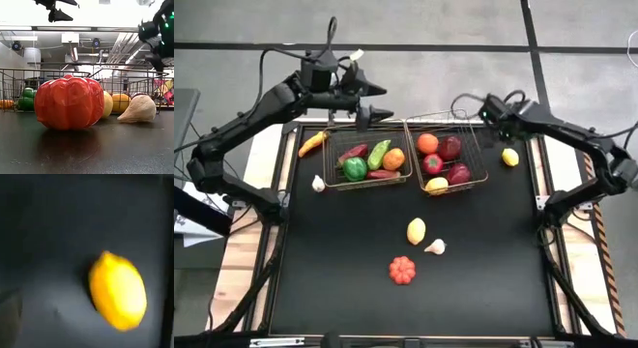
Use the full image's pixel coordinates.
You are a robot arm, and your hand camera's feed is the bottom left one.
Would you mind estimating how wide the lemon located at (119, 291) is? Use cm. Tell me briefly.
6.7 centimeters, roughly.
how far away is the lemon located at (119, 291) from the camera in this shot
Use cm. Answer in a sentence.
It's about 21.3 centimeters away.
